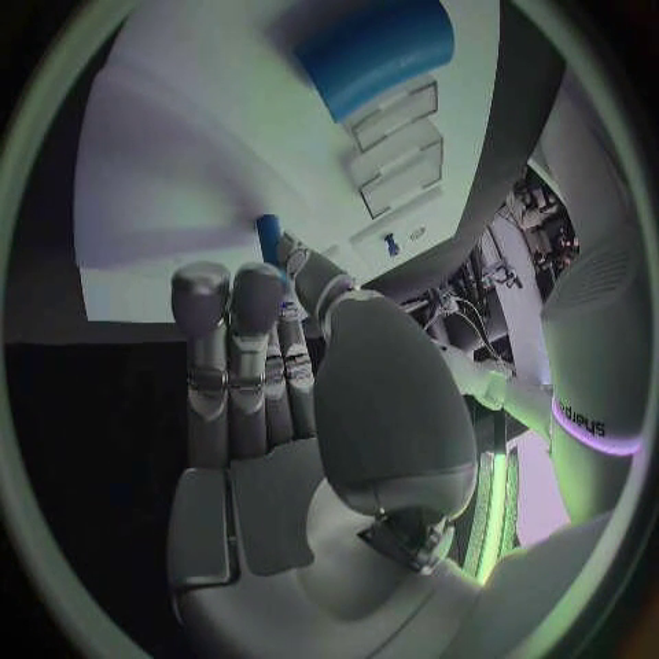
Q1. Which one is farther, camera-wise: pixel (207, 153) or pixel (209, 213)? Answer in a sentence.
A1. Comparing how far pixel (207, 153) and pixel (209, 213) are from the camera, the farther is pixel (209, 213).

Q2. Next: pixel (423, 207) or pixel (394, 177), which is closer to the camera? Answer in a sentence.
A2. Pixel (423, 207) and pixel (394, 177) differ in depth, and the closer of them is pixel (394, 177).

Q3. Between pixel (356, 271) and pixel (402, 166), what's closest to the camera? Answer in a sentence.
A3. In the comparison between pixel (356, 271) and pixel (402, 166), the closer to the camera is pixel (402, 166).

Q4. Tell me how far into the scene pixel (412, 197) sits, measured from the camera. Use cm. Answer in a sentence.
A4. Along the camera's viewing axis, pixel (412, 197) is 15.2cm out.

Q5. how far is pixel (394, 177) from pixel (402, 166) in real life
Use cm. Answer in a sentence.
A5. distance from pixel (402, 166) to pixel (394, 177) is roughly 0.9cm

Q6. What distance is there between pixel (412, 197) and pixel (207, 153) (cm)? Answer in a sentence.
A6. The straight-line distance between pixel (412, 197) and pixel (207, 153) is 17.2cm.

